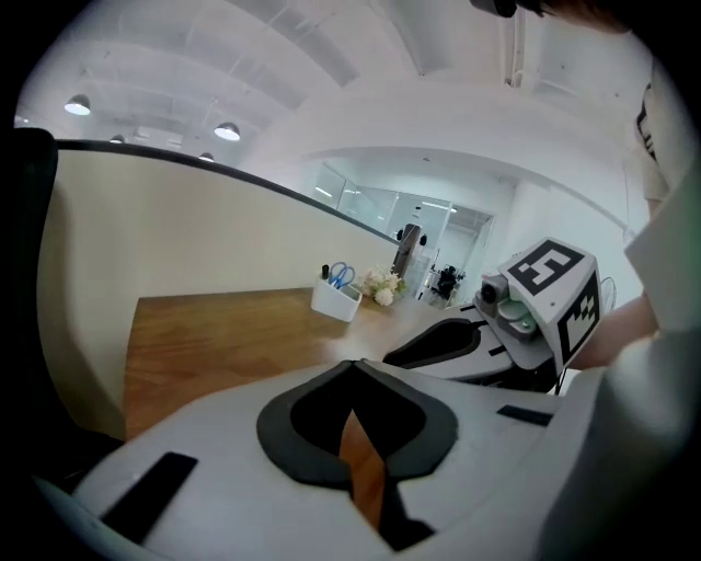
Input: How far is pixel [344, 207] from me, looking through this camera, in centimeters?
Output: 406 centimeters
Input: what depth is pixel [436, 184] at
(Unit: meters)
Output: 2.95 meters
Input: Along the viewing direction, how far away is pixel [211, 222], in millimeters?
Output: 269 millimeters
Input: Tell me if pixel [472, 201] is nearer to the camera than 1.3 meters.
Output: no
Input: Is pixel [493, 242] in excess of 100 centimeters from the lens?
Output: yes
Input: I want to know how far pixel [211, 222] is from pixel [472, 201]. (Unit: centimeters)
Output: 382 centimeters
